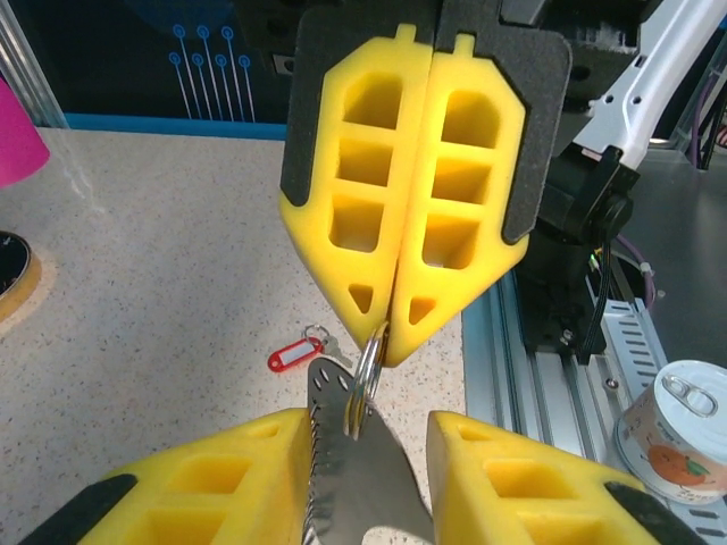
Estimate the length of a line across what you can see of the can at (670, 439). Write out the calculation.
True size ≈ 9.3 cm
Edges: (670, 362), (670, 501)
Size in the image = 501 − 362 = 139 px
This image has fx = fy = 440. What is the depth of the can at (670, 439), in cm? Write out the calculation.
Depth = focal length × true size / size in the image = 440 × 9.3 / 139 = 29.4 cm
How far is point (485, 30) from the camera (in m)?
0.081
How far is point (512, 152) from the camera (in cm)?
8.3
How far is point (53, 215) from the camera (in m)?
0.532
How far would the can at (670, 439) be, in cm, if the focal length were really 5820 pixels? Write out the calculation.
Depth = focal length × true size / size in the image = 5820 × 9.3 / 139 = 389.4 cm
